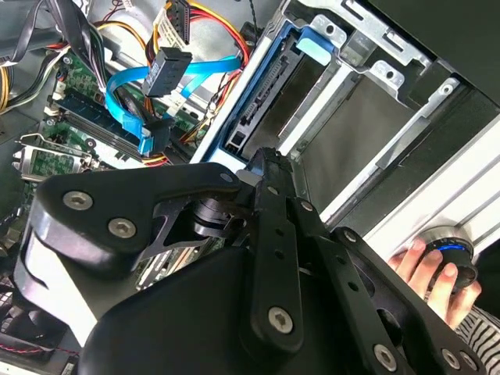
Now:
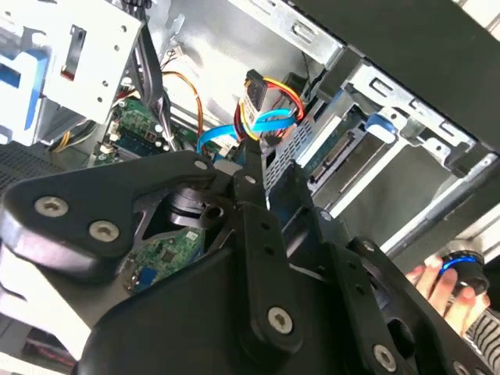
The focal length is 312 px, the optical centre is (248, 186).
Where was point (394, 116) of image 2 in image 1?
[330, 28]
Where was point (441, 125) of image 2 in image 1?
[386, 35]
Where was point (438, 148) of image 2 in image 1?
[389, 74]
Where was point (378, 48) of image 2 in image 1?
out of view
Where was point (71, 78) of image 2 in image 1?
out of view
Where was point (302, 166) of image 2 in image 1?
[233, 104]
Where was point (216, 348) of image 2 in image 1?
on the gripper
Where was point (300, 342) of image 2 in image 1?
on the gripper
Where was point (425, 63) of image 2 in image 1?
out of view
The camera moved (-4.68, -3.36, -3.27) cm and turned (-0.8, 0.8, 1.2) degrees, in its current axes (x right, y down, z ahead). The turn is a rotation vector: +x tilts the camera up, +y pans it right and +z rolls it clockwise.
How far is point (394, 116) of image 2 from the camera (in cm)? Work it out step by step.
Match in image 1: (330, 28)
Lens distortion: small
Corrected for the turn = (330, 28) rotated by (0.8, -0.8, -1.2) degrees = (323, 21)
Disparity in y = 21 - 116 = -95 px
Pixels from centre = 21 - 186 = -165 px
Depth = (focal length * move down - pixels from centre * move ahead) / disparity = (312 * (-3.36) - (-165) * (-3.27)) / (-95) = (-1048.32 - 539.55) / (-95) = -1587.87 / (-95) = 16.7 cm
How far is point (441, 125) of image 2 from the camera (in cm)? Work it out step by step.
Match in image 1: (386, 35)
Lens distortion: small
Corrected for the turn = (386, 35) rotated by (0.8, -0.8, -1.2) degrees = (379, 28)
Disparity in y = 28 - 125 = -97 px
Pixels from centre = 28 - 186 = -158 px
Depth = (focal length * move down - pixels from centre * move ahead) / disparity = (312 * (-3.36) - (-158) * (-3.27)) / (-97) = (-1048.32 - 516.66) / (-97) = -1564.98 / (-97) = 16.1 cm
